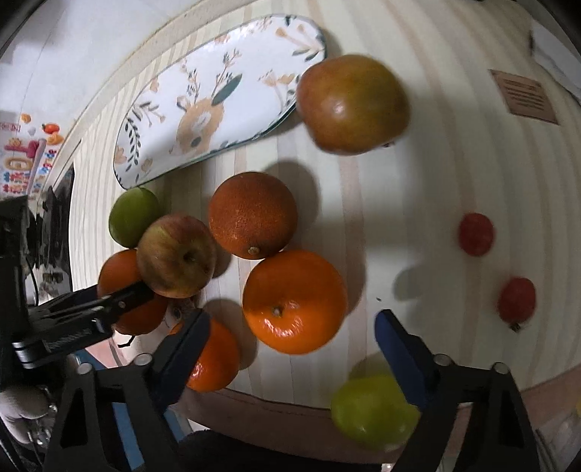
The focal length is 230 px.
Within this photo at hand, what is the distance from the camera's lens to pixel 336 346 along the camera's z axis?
0.483 ft

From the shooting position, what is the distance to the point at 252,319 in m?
0.124

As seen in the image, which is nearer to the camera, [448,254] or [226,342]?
[448,254]

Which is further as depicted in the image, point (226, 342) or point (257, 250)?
point (226, 342)

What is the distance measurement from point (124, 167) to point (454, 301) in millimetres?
347

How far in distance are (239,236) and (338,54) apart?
0.171m

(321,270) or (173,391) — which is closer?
(173,391)

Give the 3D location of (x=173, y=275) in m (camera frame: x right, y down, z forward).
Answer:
(-0.078, 0.026, 0.141)

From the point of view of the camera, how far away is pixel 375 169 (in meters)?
0.142

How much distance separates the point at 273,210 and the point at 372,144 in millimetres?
62

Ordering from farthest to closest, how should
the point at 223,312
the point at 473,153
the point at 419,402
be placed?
the point at 223,312 → the point at 473,153 → the point at 419,402

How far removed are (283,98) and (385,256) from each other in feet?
0.448

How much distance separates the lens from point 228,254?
0.181 metres

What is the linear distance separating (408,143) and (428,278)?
89 mm

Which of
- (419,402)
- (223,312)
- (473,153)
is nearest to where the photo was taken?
(419,402)

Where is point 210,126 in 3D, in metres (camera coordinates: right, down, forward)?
(-0.071, -0.099, 0.185)

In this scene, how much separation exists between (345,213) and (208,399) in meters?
0.228

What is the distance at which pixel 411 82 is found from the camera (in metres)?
0.130

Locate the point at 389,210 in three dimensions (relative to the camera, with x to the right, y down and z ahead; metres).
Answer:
(0.062, -0.017, 0.138)

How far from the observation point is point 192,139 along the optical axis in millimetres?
193

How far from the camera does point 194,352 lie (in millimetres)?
82

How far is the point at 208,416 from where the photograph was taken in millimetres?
193

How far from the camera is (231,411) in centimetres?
18.1
